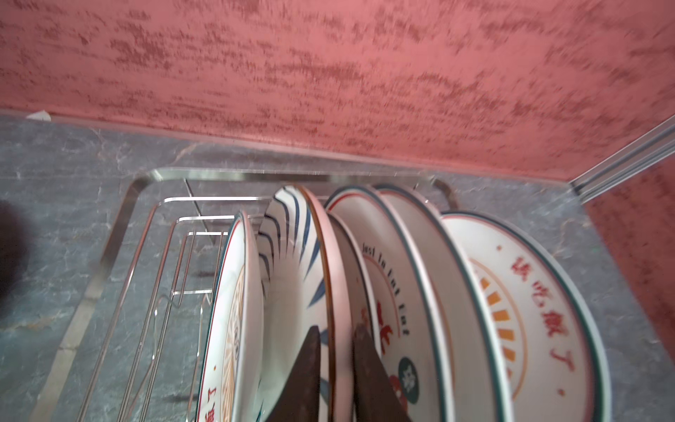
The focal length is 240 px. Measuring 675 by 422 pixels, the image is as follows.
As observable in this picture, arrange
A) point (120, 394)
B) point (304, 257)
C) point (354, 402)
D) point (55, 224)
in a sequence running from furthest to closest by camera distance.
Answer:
point (55, 224) → point (120, 394) → point (304, 257) → point (354, 402)

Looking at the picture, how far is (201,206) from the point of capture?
32.4cm

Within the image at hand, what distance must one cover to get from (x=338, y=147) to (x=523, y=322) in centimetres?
33.5

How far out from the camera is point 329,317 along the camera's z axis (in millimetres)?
85

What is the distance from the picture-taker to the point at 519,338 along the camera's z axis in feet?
0.525

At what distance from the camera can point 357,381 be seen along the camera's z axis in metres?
0.068

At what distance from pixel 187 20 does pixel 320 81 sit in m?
0.161

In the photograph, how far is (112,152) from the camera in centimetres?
34.5

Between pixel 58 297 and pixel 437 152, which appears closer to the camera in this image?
pixel 58 297

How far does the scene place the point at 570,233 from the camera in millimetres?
392

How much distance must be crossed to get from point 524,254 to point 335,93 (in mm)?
280

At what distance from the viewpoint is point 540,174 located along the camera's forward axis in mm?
473

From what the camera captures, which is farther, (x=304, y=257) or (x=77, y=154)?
(x=77, y=154)

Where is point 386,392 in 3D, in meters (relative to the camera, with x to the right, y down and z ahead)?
(0.014, 0.045, 0.061)

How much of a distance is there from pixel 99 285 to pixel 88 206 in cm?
20.6

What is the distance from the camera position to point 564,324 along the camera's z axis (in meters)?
0.137

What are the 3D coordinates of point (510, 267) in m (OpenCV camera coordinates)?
(0.127, 0.042, 0.169)
